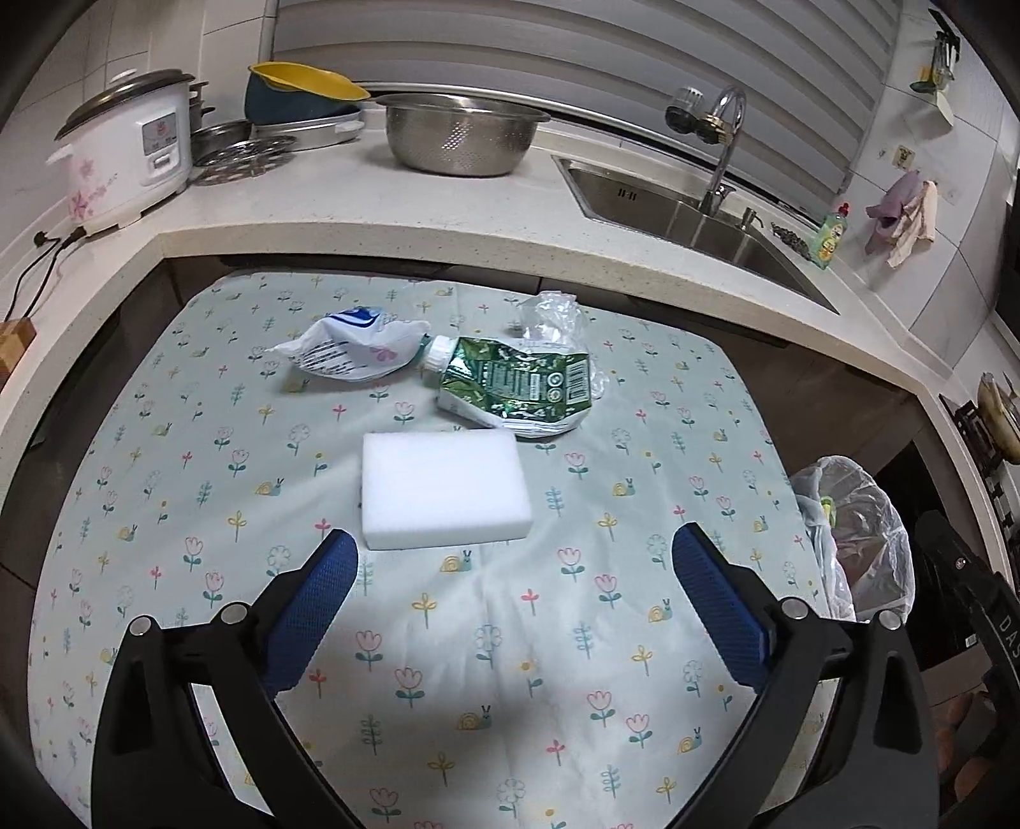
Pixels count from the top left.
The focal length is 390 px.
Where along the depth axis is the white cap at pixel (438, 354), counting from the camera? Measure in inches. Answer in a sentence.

The z-distance from the camera to the white cap at pixel (438, 354) is 11.1 inches.

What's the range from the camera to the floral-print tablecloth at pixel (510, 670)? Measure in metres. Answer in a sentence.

From the lens, the floral-print tablecloth at pixel (510, 670) is about 0.188 metres away.

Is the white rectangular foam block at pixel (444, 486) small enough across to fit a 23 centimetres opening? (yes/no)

yes

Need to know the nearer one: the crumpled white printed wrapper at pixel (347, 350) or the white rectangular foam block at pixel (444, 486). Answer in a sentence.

Of the crumpled white printed wrapper at pixel (347, 350) and the white rectangular foam block at pixel (444, 486), the lower depth value goes to the white rectangular foam block.

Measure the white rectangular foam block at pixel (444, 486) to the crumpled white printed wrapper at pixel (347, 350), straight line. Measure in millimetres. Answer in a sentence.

The distance separating the white rectangular foam block at pixel (444, 486) and the crumpled white printed wrapper at pixel (347, 350) is roughly 134 millimetres.

